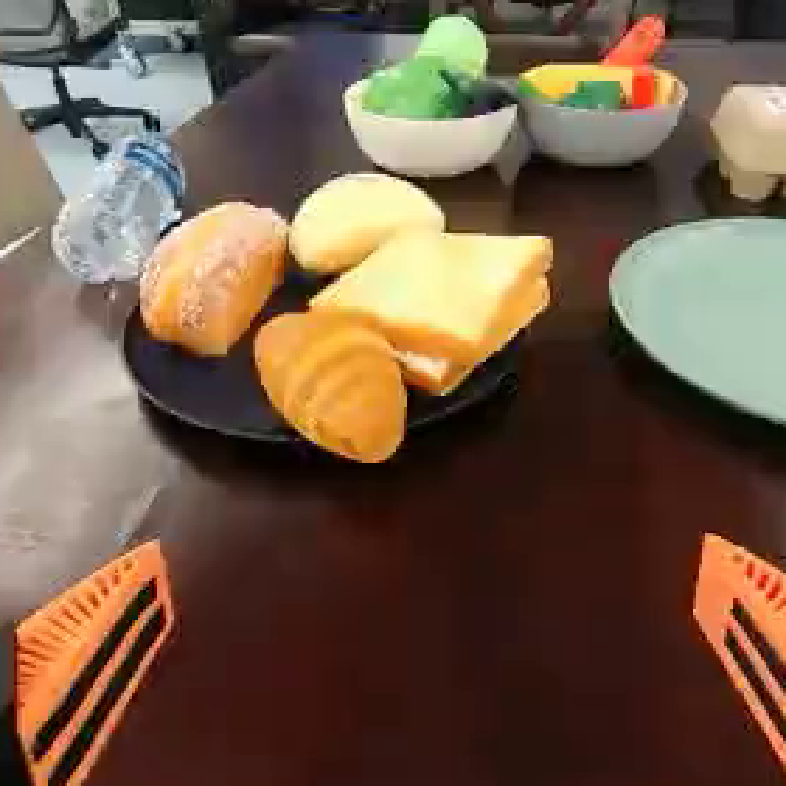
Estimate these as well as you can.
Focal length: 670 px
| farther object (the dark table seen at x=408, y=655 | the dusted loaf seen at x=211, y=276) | dusted loaf |
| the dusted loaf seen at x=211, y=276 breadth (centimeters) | 7 |
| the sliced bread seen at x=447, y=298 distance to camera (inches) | 15 |
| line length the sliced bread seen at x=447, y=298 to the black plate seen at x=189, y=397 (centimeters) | 15 |
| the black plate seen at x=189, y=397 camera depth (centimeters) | 37 |
